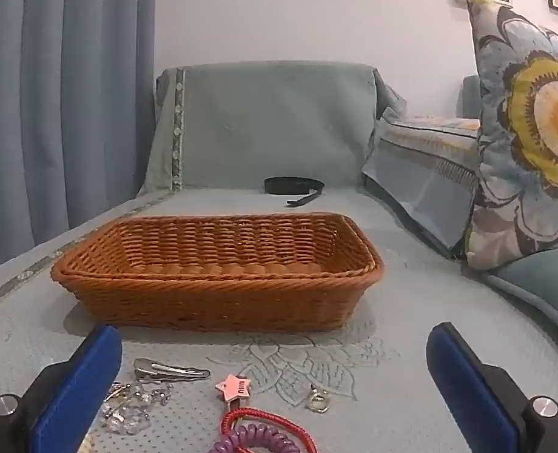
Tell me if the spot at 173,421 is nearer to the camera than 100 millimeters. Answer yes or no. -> No.
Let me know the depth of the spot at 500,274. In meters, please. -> It's roughly 0.412 meters from the lens.
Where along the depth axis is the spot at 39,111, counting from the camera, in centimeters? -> Close to 71.1 centimeters.
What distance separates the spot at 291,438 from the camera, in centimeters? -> Depth: 19.6 centimeters.
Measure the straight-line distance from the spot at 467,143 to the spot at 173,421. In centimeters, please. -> I get 61.2 centimeters.
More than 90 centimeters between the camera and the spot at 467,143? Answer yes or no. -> No.
